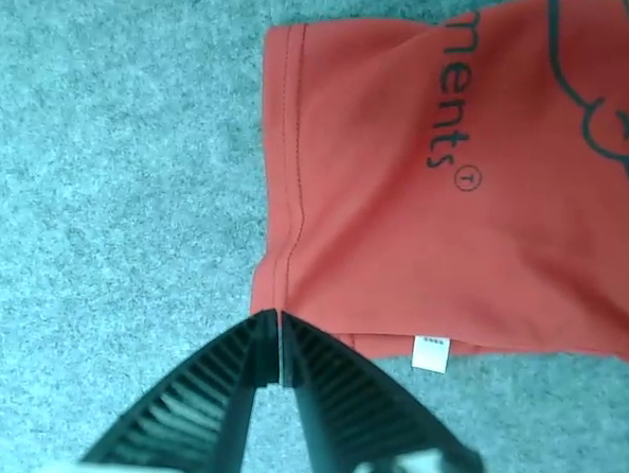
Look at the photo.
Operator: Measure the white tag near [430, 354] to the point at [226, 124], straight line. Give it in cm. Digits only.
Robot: 14.2
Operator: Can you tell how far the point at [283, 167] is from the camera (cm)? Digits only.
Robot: 21.2
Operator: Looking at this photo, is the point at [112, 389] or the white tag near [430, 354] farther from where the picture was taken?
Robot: point at [112, 389]
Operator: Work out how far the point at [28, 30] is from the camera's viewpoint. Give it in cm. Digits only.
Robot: 23.2
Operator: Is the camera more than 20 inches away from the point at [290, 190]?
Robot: No.
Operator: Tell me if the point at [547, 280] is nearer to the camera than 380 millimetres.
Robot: Yes.
